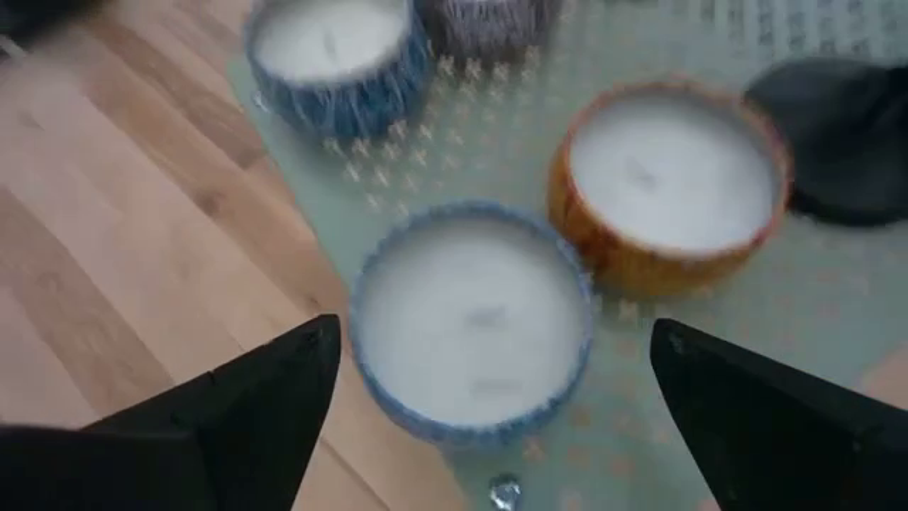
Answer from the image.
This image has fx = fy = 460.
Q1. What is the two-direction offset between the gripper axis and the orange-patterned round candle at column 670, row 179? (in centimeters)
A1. It's 4.8 cm right and 3.2 cm up in the gripper's frame.

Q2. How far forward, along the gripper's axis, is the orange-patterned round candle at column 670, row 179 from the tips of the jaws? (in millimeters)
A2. 28 mm in the pointing direction.

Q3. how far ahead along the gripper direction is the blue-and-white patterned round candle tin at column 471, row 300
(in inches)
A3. Approximately 0.5 in.

